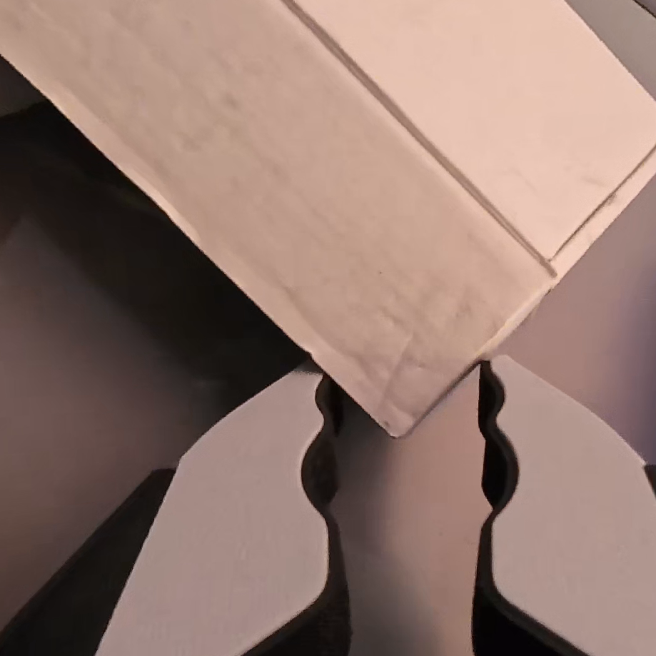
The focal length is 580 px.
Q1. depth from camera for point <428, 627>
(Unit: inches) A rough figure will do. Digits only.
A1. 5

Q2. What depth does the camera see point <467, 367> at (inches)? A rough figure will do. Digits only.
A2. 5

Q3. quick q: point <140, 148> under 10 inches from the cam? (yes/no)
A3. Yes

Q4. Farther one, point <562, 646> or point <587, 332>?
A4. point <587, 332>

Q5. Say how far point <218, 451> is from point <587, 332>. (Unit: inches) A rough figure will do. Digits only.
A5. 6

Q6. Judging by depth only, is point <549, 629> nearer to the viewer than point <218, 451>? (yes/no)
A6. Yes

